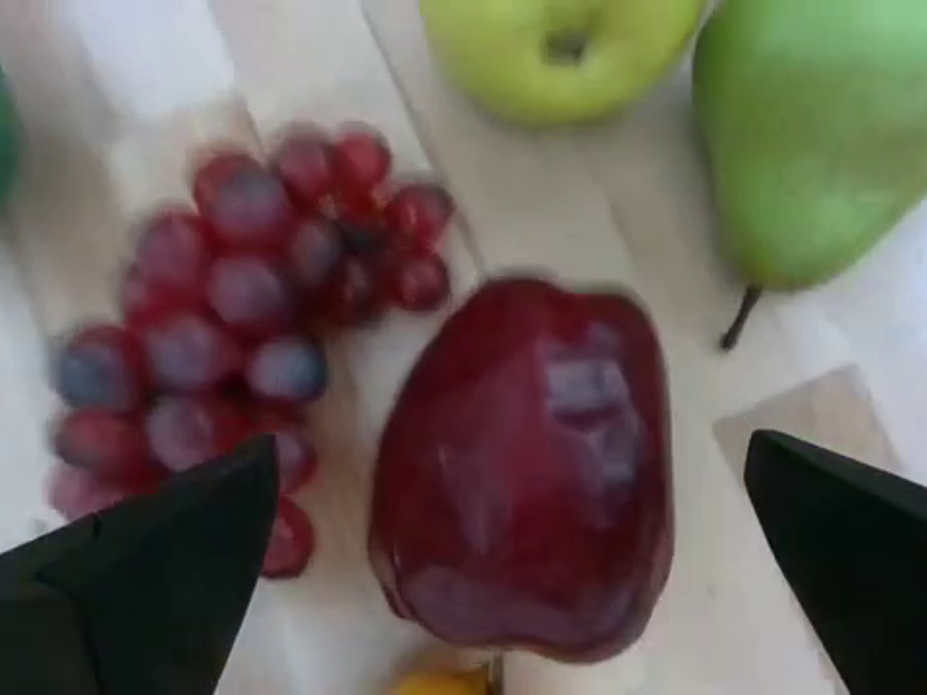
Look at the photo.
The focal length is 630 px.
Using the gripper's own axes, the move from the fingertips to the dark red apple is 0.3cm right, 0.5cm down and 0.3cm forward.
